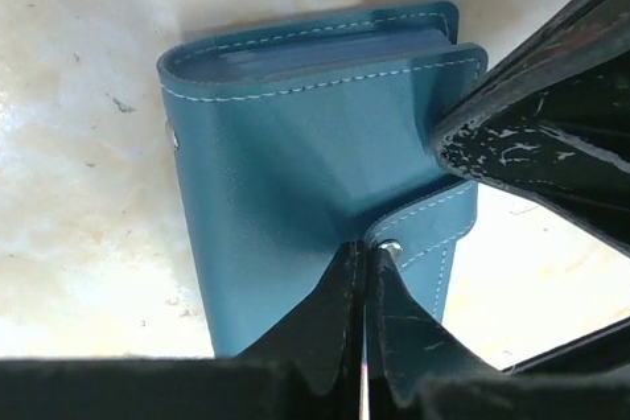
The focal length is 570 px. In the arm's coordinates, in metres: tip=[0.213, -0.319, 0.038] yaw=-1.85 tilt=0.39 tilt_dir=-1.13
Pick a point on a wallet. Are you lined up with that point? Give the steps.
Wallet: pixel (309, 99)
Where the gripper would land: (338, 206)
Offset right in the picture: about -0.011 m
Offset up in the picture: about 0.047 m
Picture right, in the arm's axes = (cos(yaw), sin(yaw)) = (cos(-1.85), sin(-1.85)) = (-0.276, -0.961)
Picture up, in the arm's axes = (-sin(yaw), cos(yaw)) = (0.961, -0.276)
Move = offset right * picture right + offset up * picture up = -0.011 * (-0.276, -0.961) + 0.047 * (0.961, -0.276) = (0.048, -0.002) m
Goal = tip + move = (0.213, -0.319) + (0.048, -0.002) = (0.261, -0.321) m
Length of the move = sqrt(0.048^2 + (-0.002)^2) = 0.048 m
Lined up (within 0.02 m)? 0.048 >= 0.02, so no
